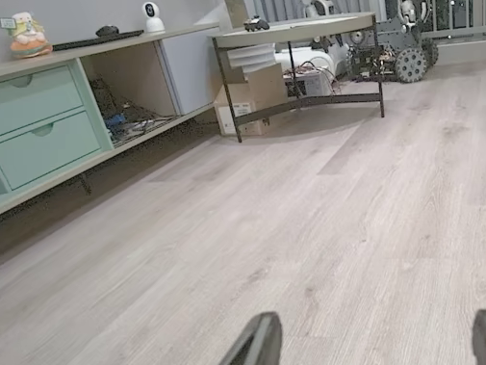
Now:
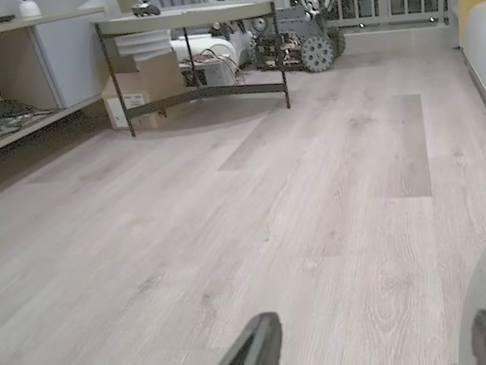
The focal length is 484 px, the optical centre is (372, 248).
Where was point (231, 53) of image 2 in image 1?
[329, 65]
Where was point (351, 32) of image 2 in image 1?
[445, 43]
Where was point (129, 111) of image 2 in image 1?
[237, 118]
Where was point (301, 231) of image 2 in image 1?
[396, 233]
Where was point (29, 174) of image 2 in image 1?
[148, 173]
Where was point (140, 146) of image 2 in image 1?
[246, 151]
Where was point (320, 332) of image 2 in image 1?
[417, 329]
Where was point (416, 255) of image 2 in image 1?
out of view
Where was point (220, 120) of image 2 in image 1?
[317, 128]
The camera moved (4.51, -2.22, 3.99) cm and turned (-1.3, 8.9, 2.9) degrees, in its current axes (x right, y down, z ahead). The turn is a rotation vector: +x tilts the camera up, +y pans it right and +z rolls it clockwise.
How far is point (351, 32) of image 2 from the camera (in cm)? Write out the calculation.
In image 1: (445, 43)
Lens distortion: small
Corrected for the turn = (445, 43) rotated by (1.3, -8.9, -2.9) degrees = (359, 30)
Parallax in x = 359 - 351 = 8 px, too small to triangulate
Depth by eye ≈ 389.6 cm
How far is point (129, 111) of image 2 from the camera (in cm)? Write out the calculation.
In image 1: (237, 118)
Lens distortion: small
Corrected for the turn = (237, 118) rotated by (1.3, -8.9, -2.9) degrees = (143, 107)
Parallax in x = 143 - 129 = 14 px
Pixels from centre = 143 - 372 = -229 px
Depth = (focal length × move right - pixels from centre × move ahead) / parallax = (484 × 4.51 - (-229) × 3.99) / 14 = (2182.84 - (-913.71)) / 14 = 3096.55 / 14 = 221.2 cm
